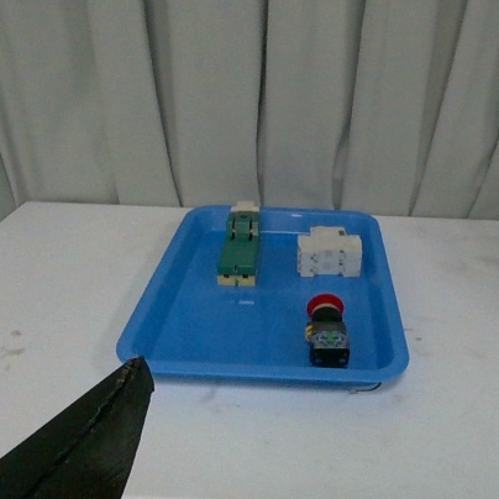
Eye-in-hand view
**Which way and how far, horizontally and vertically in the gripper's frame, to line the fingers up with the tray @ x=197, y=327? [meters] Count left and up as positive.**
+0.112, -0.248

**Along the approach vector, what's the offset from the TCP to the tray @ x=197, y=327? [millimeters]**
332

